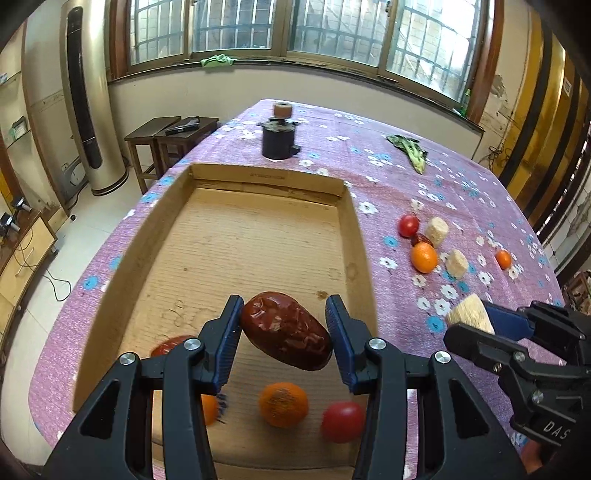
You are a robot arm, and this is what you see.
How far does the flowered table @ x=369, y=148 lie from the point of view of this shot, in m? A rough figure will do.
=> 0.46m
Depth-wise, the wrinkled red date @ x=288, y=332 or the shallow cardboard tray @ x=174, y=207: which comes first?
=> The wrinkled red date
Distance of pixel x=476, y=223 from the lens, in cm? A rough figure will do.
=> 31cm
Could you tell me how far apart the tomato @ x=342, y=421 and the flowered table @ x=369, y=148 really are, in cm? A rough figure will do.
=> 50cm
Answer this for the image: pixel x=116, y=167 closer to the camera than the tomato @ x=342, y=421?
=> No
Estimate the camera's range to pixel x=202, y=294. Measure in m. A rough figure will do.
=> 0.19m
